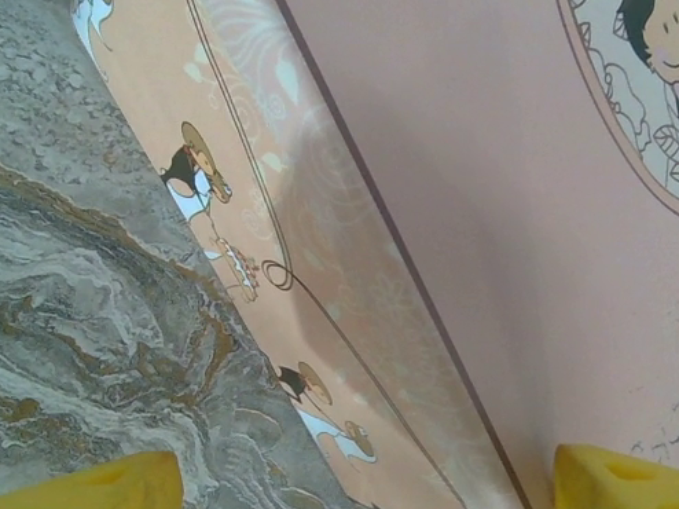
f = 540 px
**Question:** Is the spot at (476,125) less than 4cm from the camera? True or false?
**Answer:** false

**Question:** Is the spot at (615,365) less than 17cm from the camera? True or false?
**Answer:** true

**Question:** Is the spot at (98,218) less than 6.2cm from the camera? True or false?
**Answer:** false

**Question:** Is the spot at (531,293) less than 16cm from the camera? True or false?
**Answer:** true

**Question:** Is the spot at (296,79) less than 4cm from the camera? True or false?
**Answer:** false

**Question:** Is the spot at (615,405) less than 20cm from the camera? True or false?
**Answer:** true

